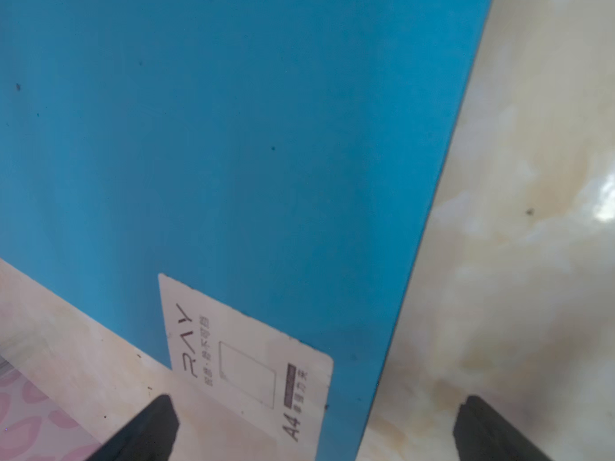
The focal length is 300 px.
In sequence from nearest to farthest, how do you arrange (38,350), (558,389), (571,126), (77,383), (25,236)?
1. (571,126)
2. (558,389)
3. (25,236)
4. (77,383)
5. (38,350)

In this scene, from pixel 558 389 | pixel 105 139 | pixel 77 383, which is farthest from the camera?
pixel 77 383

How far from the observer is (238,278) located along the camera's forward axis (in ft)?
0.336

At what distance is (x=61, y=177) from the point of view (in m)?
0.135

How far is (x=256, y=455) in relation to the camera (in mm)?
193

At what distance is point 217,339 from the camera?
4.72 inches

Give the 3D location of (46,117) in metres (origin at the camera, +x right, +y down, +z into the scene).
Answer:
(-0.105, -0.042, 0.125)

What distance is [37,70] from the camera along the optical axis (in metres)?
0.118

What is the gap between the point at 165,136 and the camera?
9.7cm

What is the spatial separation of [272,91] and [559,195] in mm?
72

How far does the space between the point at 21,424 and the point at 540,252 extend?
0.717 meters

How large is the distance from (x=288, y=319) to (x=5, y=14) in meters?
0.146

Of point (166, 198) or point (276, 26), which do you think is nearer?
point (276, 26)

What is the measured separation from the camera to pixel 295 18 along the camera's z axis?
2.67 inches

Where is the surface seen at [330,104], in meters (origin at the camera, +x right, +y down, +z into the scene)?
(0.005, -0.027, 0.070)

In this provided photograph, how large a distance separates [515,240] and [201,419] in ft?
0.741

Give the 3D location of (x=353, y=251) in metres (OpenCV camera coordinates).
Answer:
(0.012, 0.005, 0.079)

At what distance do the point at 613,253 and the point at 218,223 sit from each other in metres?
0.105

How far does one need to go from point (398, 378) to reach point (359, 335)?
0.129ft

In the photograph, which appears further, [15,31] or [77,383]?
[77,383]

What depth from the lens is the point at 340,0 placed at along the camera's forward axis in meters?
0.063

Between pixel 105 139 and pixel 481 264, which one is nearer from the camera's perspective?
pixel 481 264

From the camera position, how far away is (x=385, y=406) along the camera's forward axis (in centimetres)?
12.0
